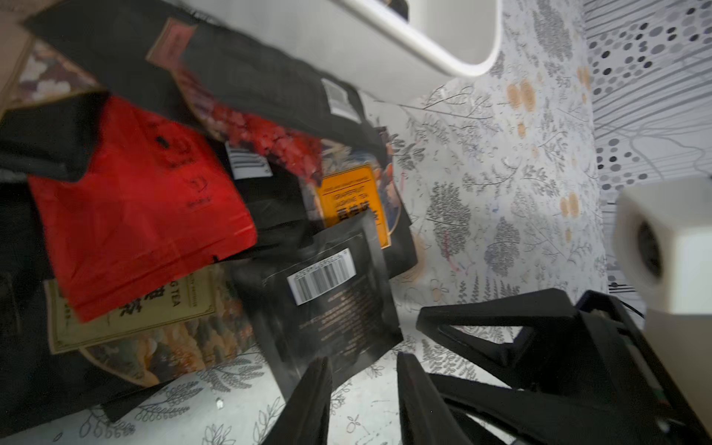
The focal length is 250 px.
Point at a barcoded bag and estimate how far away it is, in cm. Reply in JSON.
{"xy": [315, 295], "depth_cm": 13.3}
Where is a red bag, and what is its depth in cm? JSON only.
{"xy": [154, 214], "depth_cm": 8.1}
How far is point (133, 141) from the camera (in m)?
0.08
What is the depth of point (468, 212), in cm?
23.7
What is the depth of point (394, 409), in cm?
17.3
